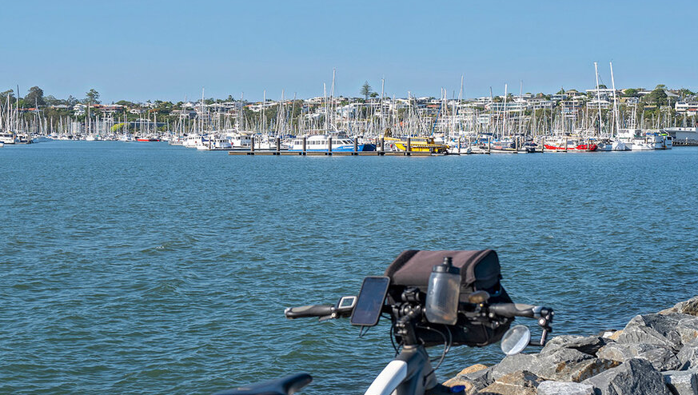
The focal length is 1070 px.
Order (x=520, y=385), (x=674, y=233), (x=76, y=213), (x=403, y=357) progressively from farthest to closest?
(x=76, y=213)
(x=674, y=233)
(x=520, y=385)
(x=403, y=357)

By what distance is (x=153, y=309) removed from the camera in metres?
20.0

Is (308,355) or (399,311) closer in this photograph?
(399,311)

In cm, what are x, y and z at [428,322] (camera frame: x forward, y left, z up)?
(359, -27, -42)

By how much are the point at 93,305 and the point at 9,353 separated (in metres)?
4.70

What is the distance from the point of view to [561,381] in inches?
307

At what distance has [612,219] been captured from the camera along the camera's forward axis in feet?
139

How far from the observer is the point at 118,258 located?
1133 inches

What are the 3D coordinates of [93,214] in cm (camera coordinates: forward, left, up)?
(4653, 1103, -77)

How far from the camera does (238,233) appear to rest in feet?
120

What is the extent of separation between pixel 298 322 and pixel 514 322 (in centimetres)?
1436

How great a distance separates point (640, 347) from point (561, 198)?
51223 mm

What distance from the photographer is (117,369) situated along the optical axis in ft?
48.0

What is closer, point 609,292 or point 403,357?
point 403,357

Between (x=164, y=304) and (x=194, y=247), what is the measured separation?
11.4 metres

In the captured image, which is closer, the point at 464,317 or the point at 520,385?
the point at 464,317

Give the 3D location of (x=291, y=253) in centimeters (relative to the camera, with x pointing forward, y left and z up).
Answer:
(2974, 159, -158)

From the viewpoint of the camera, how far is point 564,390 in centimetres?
734

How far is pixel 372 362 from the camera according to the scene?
46.6 feet

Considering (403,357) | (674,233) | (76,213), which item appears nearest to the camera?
(403,357)

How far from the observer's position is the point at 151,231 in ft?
124

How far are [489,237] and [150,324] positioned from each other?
776 inches

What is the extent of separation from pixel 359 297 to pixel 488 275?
0.46m
